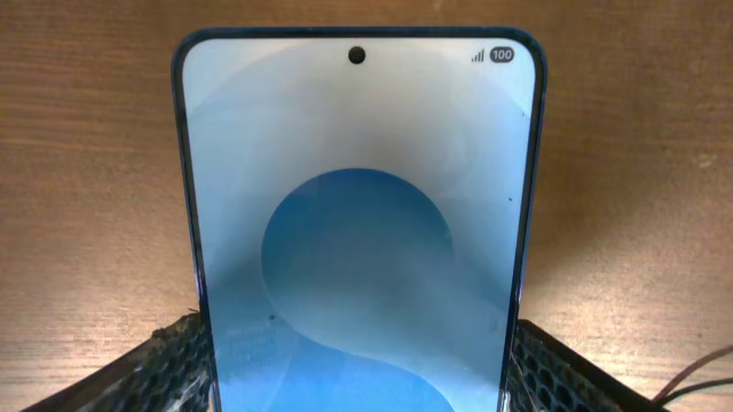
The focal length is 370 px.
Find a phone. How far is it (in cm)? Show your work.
Pixel: (360, 129)
Endpoints: (190, 219), (528, 219)
Span in the image = 528 - 190 = 338 px
True span ≈ 7.4 cm
Depth = focal length · true span / span in the image = 370 · 7.4 / 338 = 8.1 cm
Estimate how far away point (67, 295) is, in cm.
23.9
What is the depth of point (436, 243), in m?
0.08
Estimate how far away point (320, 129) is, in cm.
7.6
